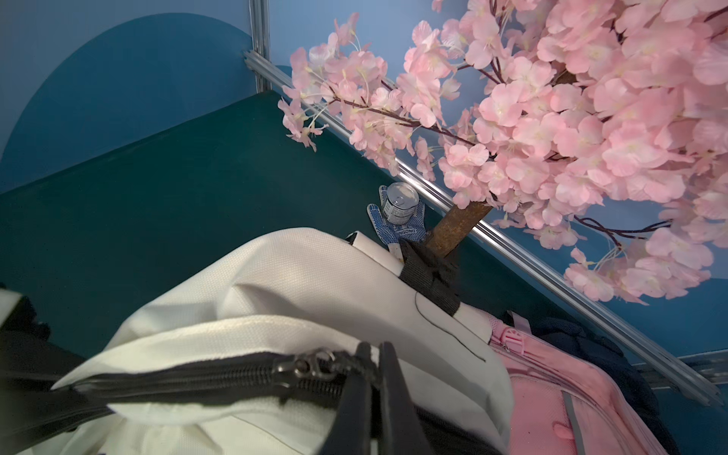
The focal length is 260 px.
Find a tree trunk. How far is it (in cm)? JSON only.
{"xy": [457, 228], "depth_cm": 47.0}
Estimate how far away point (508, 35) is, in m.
0.23
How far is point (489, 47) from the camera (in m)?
0.23
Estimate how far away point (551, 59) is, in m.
0.22
